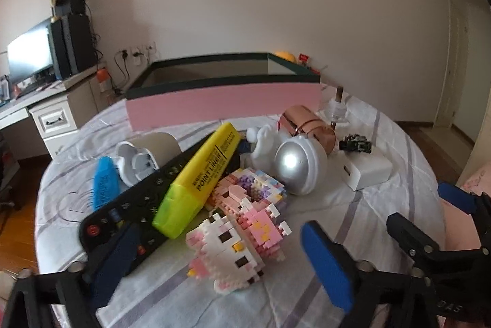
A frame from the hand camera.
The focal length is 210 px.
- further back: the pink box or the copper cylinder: the pink box
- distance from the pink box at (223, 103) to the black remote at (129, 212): 20 centimetres
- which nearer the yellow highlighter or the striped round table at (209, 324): the striped round table
